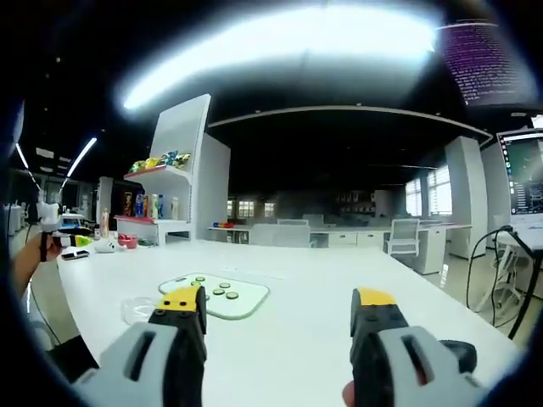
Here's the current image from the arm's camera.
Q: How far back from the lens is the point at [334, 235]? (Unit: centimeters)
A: Roughly 241.0 centimeters.
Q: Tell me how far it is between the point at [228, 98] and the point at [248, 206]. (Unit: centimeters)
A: Estimated: 256.3 centimeters.
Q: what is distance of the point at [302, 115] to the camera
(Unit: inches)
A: About 124.3 inches.
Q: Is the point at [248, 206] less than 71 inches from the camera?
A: No
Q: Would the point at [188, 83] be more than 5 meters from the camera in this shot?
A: No
